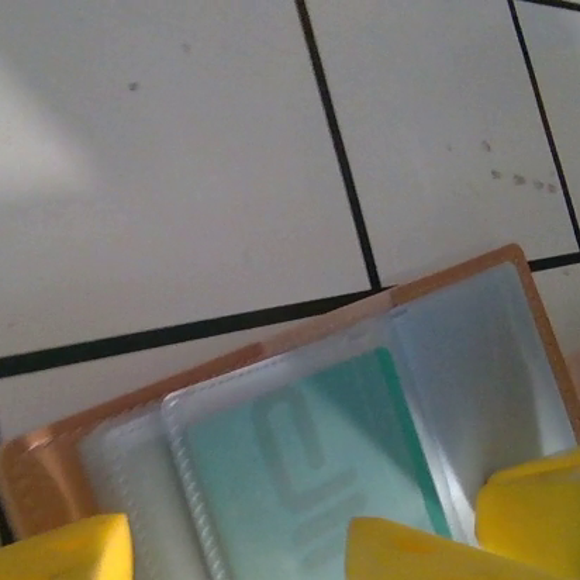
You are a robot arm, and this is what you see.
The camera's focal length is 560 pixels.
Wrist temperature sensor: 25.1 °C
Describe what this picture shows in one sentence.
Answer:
An open brown holder with clear plastic sleeves and a teal-green card lies on white tiles with dark lines, with yellow gripper fingers at the bottom edge.
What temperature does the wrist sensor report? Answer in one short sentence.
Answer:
The wrist sensor reports 25.1 °C.
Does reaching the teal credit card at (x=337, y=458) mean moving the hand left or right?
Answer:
right
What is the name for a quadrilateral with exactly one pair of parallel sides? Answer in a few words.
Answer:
A trapezoid (or trapezium)
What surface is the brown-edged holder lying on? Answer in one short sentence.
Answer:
The holder is lying on a white tiled surface with dark lines.
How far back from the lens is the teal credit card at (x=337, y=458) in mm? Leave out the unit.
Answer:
121
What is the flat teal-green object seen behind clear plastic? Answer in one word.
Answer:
Card
